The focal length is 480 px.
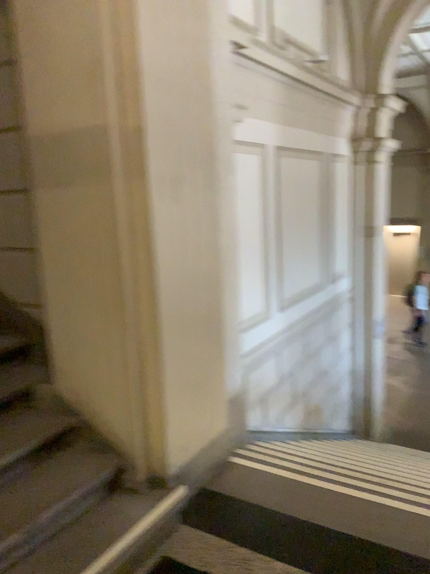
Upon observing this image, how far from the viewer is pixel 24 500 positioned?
6.64ft

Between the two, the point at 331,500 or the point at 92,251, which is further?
the point at 331,500

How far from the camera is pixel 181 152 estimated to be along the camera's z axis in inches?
87.0

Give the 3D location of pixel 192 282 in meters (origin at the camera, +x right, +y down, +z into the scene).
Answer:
(-0.11, -0.01, 2.35)

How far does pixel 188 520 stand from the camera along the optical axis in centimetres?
225

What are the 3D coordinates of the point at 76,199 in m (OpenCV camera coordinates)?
(-0.63, -0.39, 2.16)

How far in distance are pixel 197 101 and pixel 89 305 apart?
3.60 ft

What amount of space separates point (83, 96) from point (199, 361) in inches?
52.9

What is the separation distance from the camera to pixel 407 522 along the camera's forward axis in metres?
2.15

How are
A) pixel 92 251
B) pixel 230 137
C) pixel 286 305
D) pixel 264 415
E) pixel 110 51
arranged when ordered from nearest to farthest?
pixel 110 51 < pixel 92 251 < pixel 230 137 < pixel 264 415 < pixel 286 305

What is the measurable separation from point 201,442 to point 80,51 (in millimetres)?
1918

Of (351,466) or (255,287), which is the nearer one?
(351,466)

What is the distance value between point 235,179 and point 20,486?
7.00 feet

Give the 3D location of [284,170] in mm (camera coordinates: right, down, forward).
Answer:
(610, -1021, 4270)

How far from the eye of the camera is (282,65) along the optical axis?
3906 millimetres

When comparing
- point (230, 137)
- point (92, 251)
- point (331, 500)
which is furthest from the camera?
point (230, 137)

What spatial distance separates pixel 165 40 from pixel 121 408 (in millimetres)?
1653

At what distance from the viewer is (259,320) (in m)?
3.98

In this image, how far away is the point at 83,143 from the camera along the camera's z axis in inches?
81.7

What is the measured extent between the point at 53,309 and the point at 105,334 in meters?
0.35

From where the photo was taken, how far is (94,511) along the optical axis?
2.13m

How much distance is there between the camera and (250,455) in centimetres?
297

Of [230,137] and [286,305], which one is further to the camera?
[286,305]
